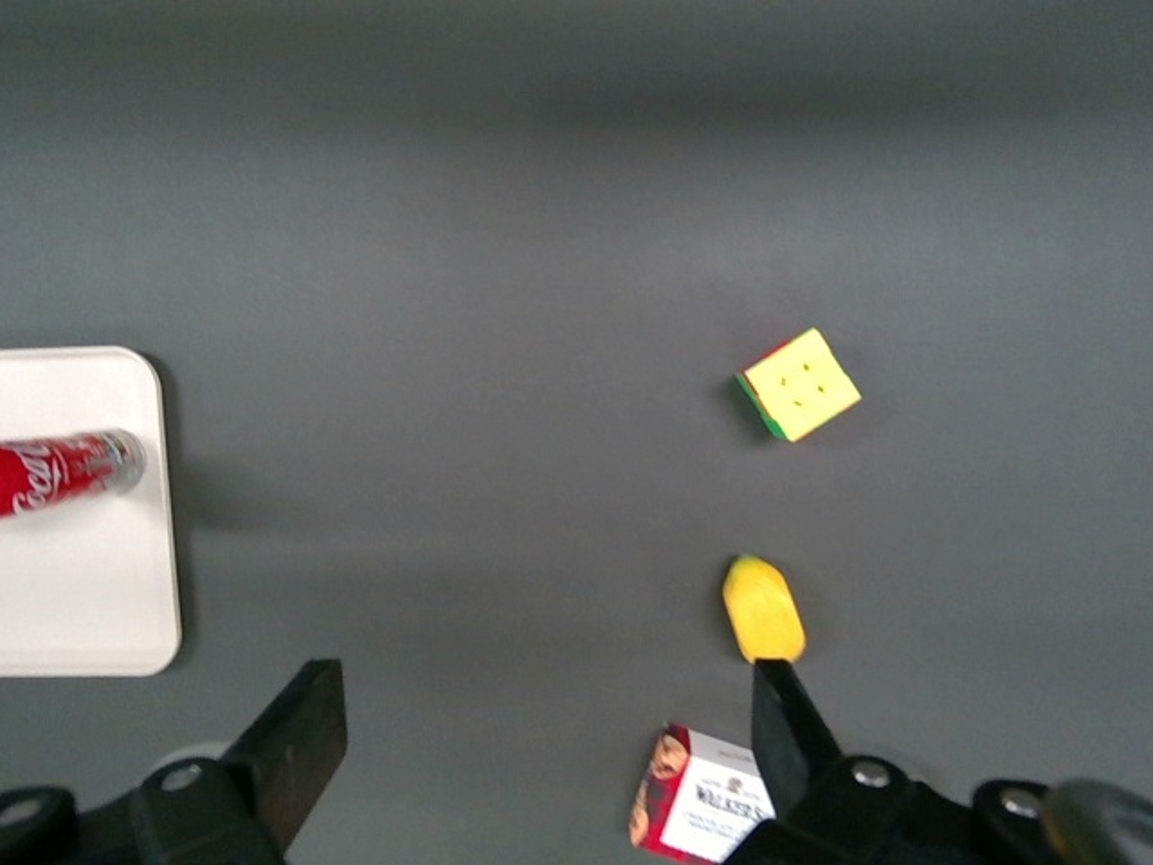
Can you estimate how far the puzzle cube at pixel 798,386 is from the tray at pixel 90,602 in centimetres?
Looks like 58.4 cm.

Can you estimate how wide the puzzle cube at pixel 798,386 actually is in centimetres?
Close to 6.0 cm.

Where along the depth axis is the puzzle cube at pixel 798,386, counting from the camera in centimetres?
It's 46.3 cm away.

